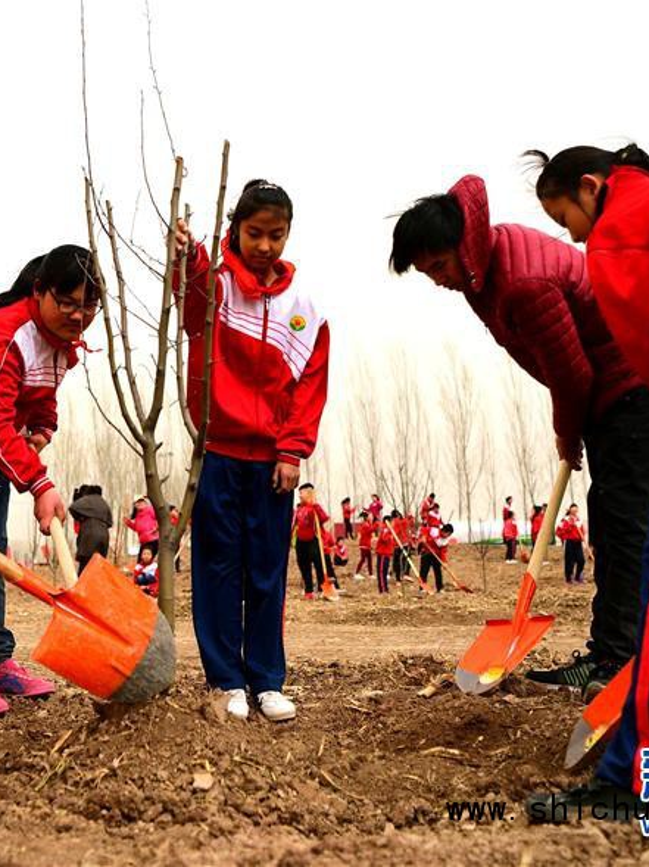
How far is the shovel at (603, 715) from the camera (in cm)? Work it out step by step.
Opposite edges: (634, 661), (564, 768)
Actual span ≈ 33.4 cm
Apparent span = √((634 - 564)² + (768 - 661)²) = 128 px
Focal length ≈ 920 px
Depth = focal length · actual span / apparent span = 920 · 33.4 / 128 = 240.1 cm
